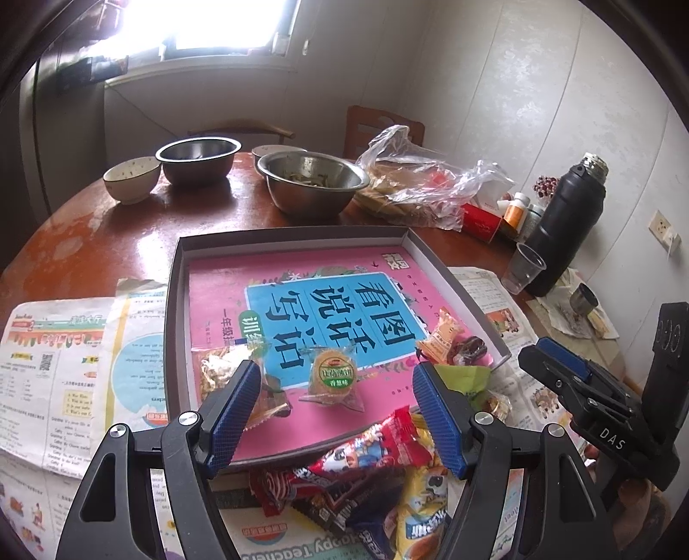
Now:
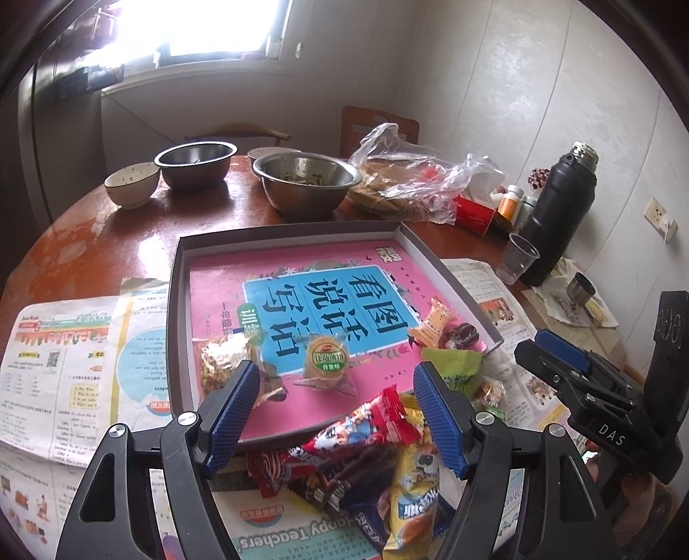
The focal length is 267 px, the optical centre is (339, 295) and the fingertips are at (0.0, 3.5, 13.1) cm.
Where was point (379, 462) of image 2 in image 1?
[386, 481]
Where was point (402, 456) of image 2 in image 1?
[412, 478]
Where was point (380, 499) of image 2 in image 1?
[386, 518]
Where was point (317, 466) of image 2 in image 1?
[324, 487]
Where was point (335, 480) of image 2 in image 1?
[342, 499]
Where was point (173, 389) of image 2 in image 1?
[171, 400]
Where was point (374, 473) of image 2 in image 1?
[380, 491]
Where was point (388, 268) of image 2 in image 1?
[395, 275]
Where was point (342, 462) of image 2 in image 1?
[349, 482]
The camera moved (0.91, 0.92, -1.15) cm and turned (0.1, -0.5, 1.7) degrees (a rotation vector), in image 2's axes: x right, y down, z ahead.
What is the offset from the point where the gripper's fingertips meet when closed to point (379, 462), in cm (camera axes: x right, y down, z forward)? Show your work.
In image 1: (386, 481)
Lens distortion: too large to triangulate
Depth by eye ≈ 15.7 cm
Right of the camera ≈ 2.8 cm
Down from the camera ≈ 11.6 cm
Offset = (right, down, depth) - fingertips = (2.8, 11.6, 15.7) - (0.0, 3.5, 13.1) = (2.8, 8.1, 2.6) cm
Is that point where the fingertips would close? no
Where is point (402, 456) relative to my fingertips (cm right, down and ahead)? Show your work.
In image 1: (412, 478)
Lens distortion: too large to triangulate
Depth by eye ≈ 13.7 cm
Right of the camera ≈ 3.9 cm
Down from the camera ≈ 9.8 cm
Offset = (right, down, depth) - fingertips = (3.9, 9.8, 13.7) - (0.0, 3.5, 13.1) = (3.9, 6.3, 0.6) cm
Is that point where the fingertips would close? no
